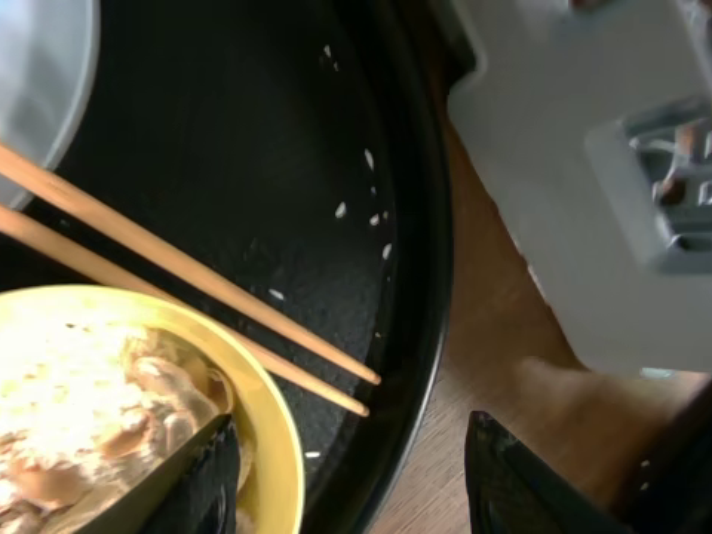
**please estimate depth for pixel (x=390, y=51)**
0.192 m.

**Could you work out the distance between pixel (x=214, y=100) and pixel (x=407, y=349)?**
0.123 m.

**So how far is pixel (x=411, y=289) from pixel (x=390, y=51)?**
0.097 m.

